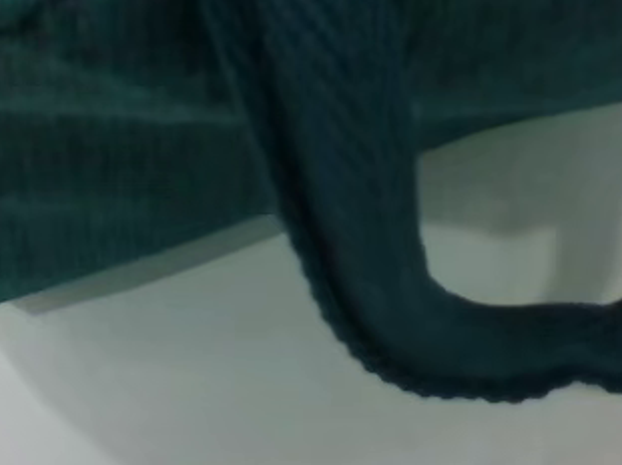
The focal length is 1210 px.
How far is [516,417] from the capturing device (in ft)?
0.821

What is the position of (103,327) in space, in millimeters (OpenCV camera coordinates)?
(-46, 21, 270)

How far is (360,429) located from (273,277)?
3.9 cm

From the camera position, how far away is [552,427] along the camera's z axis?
250 mm

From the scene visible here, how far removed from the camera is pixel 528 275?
0.855 feet

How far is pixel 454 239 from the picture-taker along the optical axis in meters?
0.265

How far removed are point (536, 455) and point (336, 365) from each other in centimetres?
4.5

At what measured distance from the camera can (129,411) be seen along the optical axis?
0.861 feet

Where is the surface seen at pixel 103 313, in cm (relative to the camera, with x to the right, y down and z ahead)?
(-4.6, 1.8, 27.2)

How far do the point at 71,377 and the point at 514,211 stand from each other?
103mm

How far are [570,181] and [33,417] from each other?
0.419 ft

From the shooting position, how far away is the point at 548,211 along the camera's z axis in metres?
0.264

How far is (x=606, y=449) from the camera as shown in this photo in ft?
0.811

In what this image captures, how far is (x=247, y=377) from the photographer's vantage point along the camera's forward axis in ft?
0.858

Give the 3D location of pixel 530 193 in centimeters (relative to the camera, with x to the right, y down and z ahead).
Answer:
(4.8, -0.9, 26.5)

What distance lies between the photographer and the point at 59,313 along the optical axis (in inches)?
10.74
